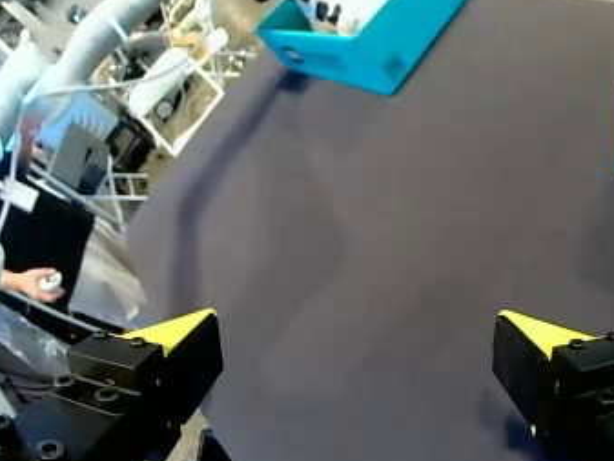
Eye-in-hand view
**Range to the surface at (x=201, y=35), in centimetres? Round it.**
approx. 243 cm

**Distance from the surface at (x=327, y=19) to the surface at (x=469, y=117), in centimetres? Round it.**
approx. 37 cm

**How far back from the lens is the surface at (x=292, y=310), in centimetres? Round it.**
approx. 58 cm

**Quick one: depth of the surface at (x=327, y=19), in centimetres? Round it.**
approx. 68 cm

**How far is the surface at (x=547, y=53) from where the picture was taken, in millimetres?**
approx. 464 mm

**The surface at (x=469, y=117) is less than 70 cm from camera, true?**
yes

